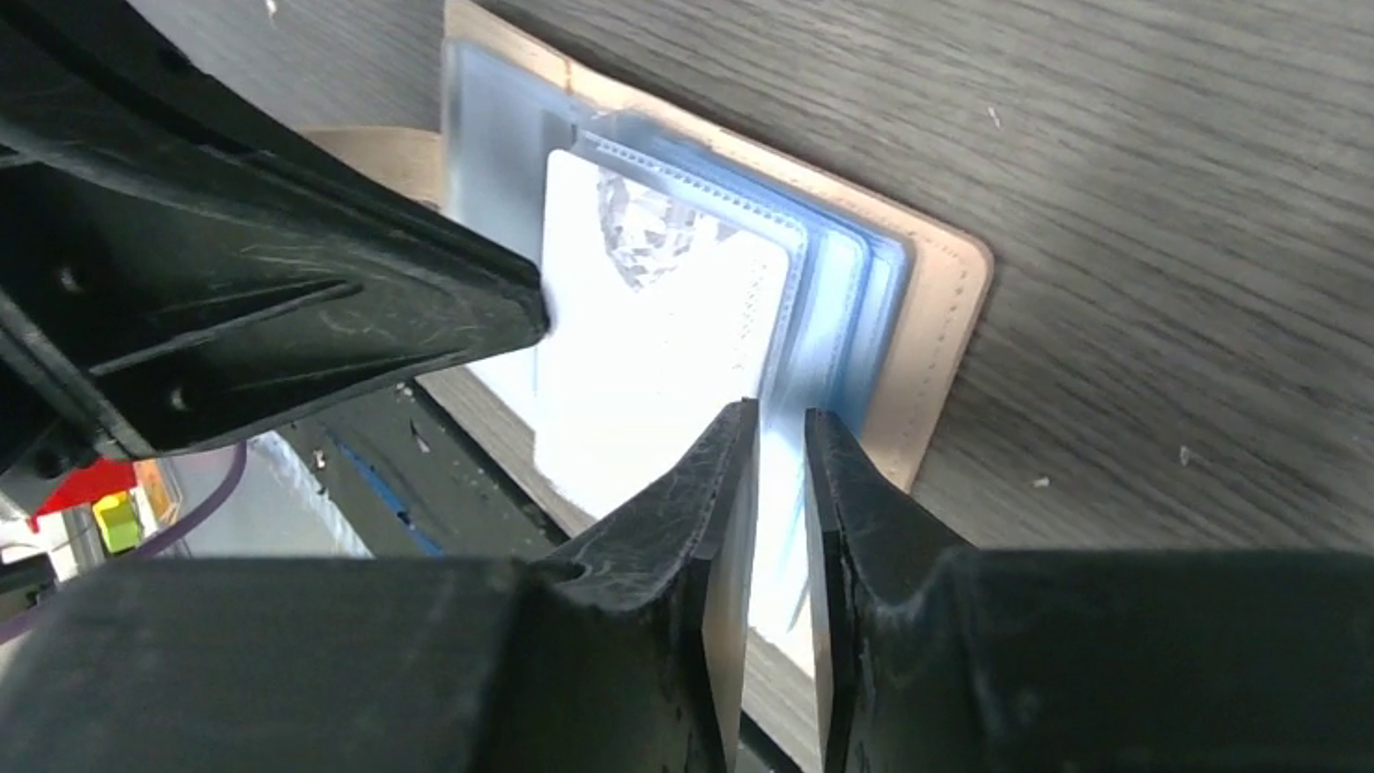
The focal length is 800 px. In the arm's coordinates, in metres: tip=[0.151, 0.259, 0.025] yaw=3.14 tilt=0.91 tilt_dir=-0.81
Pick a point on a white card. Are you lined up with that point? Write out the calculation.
White card: pixel (651, 342)
Spot straight below the gripper: (787, 420)
Error right in the picture ≈ -0.030 m
Error up in the picture ≈ 0.011 m
Picture right, in the arm's axes = (cos(yaw), sin(yaw)) = (cos(3.14), sin(3.14)) = (-1.000, 0.002)
Picture up, in the arm's axes = (-sin(yaw), cos(yaw)) = (-0.002, -1.000)
Move = error right × picture right + error up × picture up = -0.030 × (-1.000, 0.002) + 0.011 × (-0.002, -1.000) = (0.030, -0.011) m
Goal = tip + move = (0.151, 0.259) + (0.030, -0.011) = (0.181, 0.248) m
Length of the move = √(0.030² + (-0.011)²) = 0.032 m
Lined up (within 0.02 m)? 0.032 ≥ 0.02, so no
